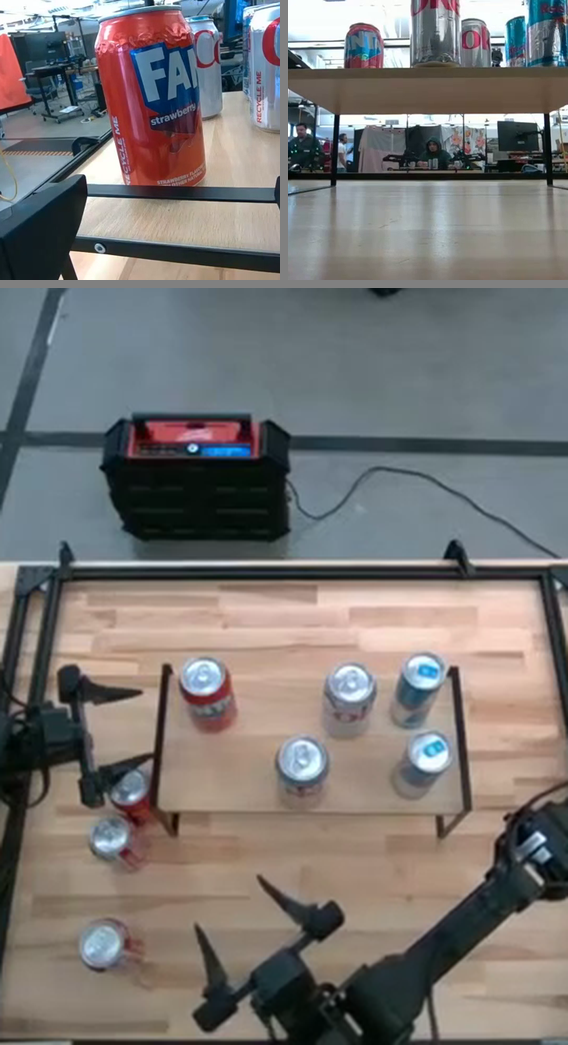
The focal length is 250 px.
**Point <40, 21> is how far from the camera, in centimeters? Number only.**
531.9

**Point <240, 197> is how far from the camera, in centimeters? Number only.**
15.1

**Point <252, 197> is how far from the camera, in centimeters? Number only.**
15.0

**Point <15, 174> is how far from the camera, in centimeters? Number only.**
295.0

**Point <9, 248> is how far from the camera, in centimeters? Number only.**
6.2

**Point <23, 95> is how far from the camera, in centimeters? Number only.**
563.1

**I'd like the distance from the camera to point <123, 76>. [centimeters] Number only.**
17.6

**Distance between point <252, 197> and point <40, 21> please
[centimeters] Number only.**
610.3

